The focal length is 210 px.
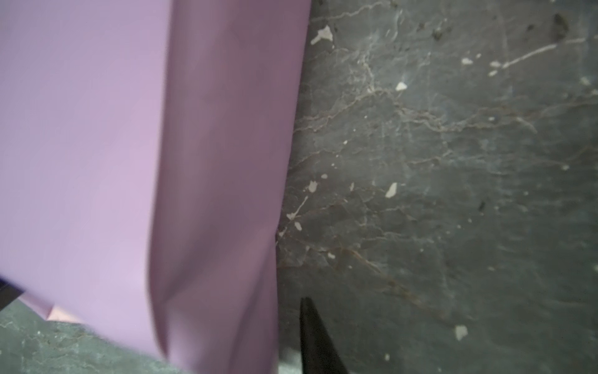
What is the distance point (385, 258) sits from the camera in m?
0.097

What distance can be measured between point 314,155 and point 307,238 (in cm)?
4.0

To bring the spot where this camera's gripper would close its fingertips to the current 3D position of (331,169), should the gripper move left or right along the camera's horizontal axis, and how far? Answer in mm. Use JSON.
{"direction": "right", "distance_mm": 23}

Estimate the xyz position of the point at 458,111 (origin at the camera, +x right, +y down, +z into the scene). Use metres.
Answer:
(0.075, -0.031, 0.091)

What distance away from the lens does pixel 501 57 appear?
3.46 inches

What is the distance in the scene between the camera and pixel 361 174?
3.98 inches

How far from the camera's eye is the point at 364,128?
0.101 meters

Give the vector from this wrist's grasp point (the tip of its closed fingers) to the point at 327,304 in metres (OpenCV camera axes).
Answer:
(0.021, 0.004, 0.009)

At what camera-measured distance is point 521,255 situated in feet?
0.278

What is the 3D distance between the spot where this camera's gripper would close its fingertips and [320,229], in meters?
0.037

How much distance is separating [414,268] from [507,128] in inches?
2.63

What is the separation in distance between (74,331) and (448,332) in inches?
9.16

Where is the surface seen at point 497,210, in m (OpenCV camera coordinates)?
(0.088, 0.009, 0.087)

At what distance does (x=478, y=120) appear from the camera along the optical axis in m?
0.089

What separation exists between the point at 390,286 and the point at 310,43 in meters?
0.119

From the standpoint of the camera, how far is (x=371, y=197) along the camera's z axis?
0.100 m

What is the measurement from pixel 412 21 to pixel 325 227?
3.90 inches

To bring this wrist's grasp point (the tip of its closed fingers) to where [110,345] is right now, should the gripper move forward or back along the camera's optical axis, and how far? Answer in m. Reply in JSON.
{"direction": "forward", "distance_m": 0.046}

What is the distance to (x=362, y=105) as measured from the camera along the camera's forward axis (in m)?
0.102

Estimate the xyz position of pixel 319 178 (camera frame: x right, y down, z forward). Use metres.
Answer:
(0.016, -0.004, 0.106)

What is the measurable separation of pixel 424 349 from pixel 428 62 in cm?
12.0

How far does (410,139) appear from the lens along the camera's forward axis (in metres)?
0.096
